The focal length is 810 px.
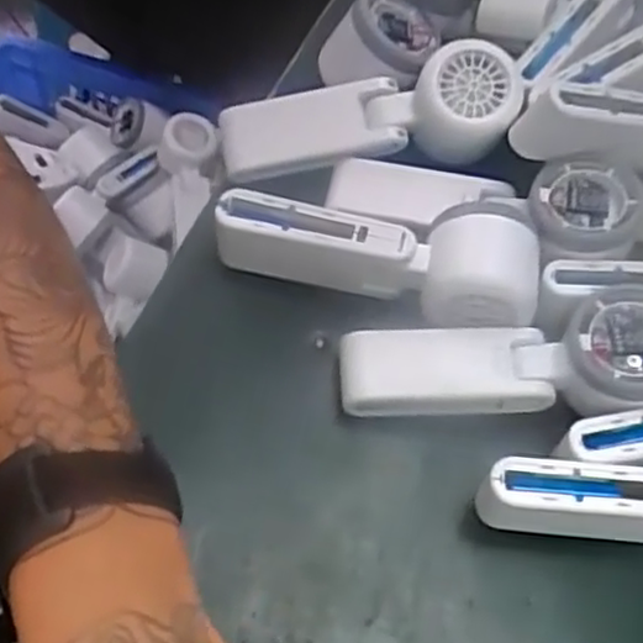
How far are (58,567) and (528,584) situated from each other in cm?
22.0

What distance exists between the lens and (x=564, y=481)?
1.193 ft

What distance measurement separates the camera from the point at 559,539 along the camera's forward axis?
1.258 feet

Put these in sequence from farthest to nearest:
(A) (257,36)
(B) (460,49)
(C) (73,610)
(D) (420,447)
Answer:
(A) (257,36)
(B) (460,49)
(D) (420,447)
(C) (73,610)

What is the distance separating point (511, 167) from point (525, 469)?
0.570 ft

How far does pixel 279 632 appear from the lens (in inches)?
13.87

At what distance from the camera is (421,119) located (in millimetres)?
454

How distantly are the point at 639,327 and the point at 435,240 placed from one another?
109 millimetres

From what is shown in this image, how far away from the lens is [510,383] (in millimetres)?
400

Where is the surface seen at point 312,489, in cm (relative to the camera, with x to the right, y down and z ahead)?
(-0.4, 8.1, 39.2)

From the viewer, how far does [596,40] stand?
1.510ft

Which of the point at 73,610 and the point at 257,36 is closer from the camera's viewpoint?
the point at 73,610

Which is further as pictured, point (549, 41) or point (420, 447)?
point (549, 41)

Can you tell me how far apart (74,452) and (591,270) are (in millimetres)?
274

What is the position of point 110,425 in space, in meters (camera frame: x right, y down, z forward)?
(-0.076, 0.037, 0.289)

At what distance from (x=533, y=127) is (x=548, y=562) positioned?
0.22 m

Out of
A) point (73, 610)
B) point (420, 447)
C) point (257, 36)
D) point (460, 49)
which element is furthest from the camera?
point (257, 36)

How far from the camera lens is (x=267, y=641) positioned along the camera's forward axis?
0.35 metres

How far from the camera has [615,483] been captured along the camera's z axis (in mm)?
361

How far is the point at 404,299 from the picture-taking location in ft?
1.42

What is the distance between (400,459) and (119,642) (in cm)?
18.8

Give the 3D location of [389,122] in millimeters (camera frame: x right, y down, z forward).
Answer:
(38, -110, 458)

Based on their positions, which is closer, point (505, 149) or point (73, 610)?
point (73, 610)
